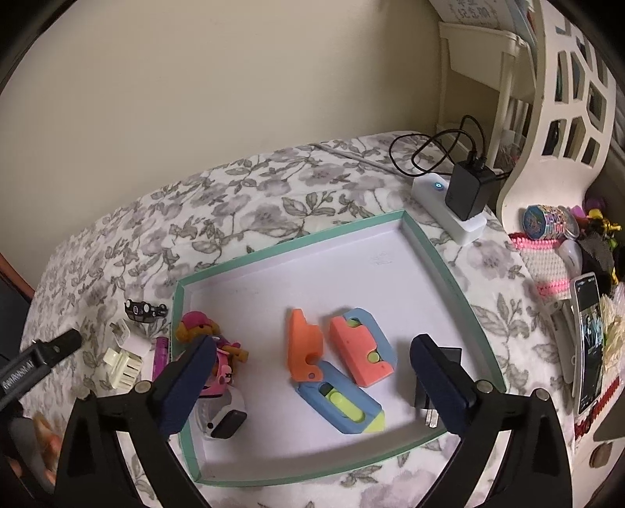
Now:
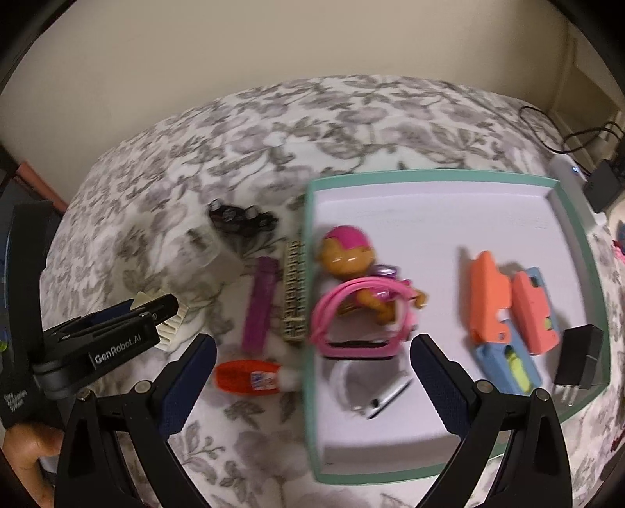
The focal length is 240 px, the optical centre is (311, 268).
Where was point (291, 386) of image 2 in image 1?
hidden
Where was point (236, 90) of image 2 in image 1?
[151, 190]
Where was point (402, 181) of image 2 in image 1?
[239, 266]
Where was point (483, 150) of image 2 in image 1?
[331, 207]
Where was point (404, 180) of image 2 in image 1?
[240, 265]
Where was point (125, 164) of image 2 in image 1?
[75, 260]
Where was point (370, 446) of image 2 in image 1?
[236, 463]
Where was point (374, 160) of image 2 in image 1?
[228, 249]
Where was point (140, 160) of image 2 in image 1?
[86, 258]
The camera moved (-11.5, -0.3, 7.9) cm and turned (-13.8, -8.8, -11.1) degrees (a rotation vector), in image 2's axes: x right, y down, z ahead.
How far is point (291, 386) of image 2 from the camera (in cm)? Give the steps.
Same point in image 1: hidden, so can't triangulate
Estimated depth ≈ 15.2 cm
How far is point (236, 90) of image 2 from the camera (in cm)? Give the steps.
Same point in image 1: (151, 190)
Lens distortion: too large to triangulate
Estimated depth ≈ 38.3 cm
